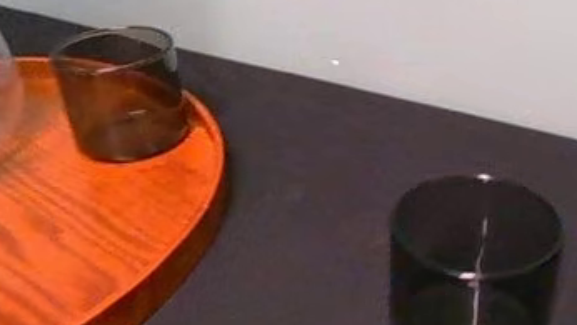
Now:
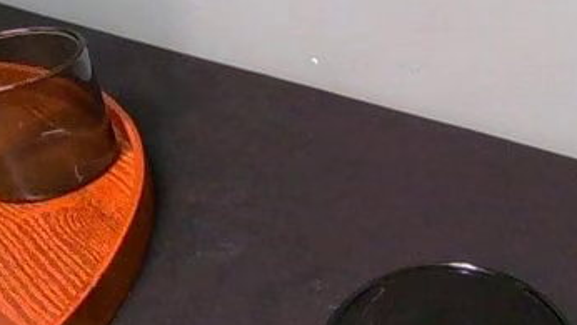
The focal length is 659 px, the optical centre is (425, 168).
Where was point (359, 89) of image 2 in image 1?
[375, 83]
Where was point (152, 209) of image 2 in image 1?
[226, 167]
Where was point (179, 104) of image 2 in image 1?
[226, 94]
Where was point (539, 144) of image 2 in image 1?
[522, 123]
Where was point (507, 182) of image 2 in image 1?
[500, 149]
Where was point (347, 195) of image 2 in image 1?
[377, 158]
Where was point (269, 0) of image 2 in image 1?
[301, 11]
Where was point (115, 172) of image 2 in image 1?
[191, 141]
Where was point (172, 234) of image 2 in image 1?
[245, 184]
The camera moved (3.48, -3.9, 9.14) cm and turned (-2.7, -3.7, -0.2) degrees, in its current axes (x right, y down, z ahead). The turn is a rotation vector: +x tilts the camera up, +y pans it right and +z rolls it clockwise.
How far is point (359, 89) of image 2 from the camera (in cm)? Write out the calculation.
In image 1: (375, 83)
Lens distortion: small
Without the rotation = (375, 83) rotated by (2.7, 3.7, 0.2) degrees = (418, 51)
Shift in x = 418 − 359 = 59 px
Pixels from centre = 418 − 425 = -7 px
Depth = (focal length × move right − pixels from centre × move ahead) / shift = (659 × 3.48 − (-7) × 9.14) / 59 = (2293.32 − (-63.98)) / 59 = 2357.3 / 59 = 40.0 cm
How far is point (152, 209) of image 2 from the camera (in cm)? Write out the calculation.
In image 1: (226, 167)
Lens distortion: small
Without the rotation = (226, 167) rotated by (2.7, 3.7, 0.2) degrees = (271, 136)
Shift in x = 271 − 152 = 119 px
Pixels from centre = 271 − 425 = -154 px
Depth = (focal length × move right − pixels from centre × move ahead) / shift = (659 × 3.48 − (-154) × 9.14) / 119 = (2293.32 − (-1407.56)) / 119 = 3700.88 / 119 = 31.1 cm
